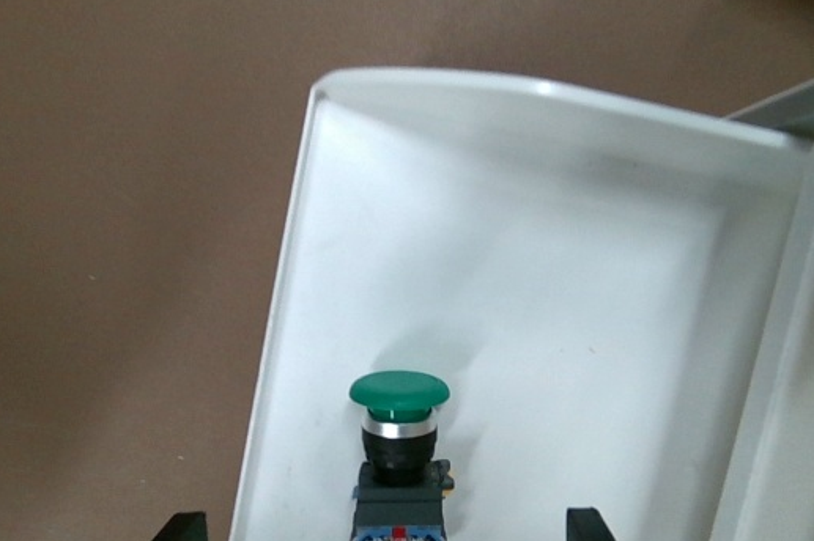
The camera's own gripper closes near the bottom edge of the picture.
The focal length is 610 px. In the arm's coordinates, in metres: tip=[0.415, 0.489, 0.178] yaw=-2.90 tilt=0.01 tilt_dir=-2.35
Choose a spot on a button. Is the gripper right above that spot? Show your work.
Button: at (397, 464)
Going straight down, the gripper lands at: (394, 443)
Gap right in the picture ≈ 0.001 m
Gap up in the picture ≈ -0.009 m
Picture right, in the arm's axes = (cos(yaw), sin(yaw)) = (cos(-2.90), sin(-2.90)) = (-0.971, -0.239)
Picture up, in the arm's axes = (-sin(yaw), cos(yaw)) = (0.239, -0.971)
Move = gap right × picture right + gap up × picture up = 0.001 × (-0.971, -0.239) + (-0.009) × (0.239, -0.971) = (-0.003, 0.008) m
New position = tip + move = (0.415, 0.489) + (-0.003, 0.008) = (0.412, 0.497) m
Length of the move = √((-0.003)² + 0.008²) = 0.009 m
Lined up (within 0.02 m)? 0.009 < 0.02, so yes
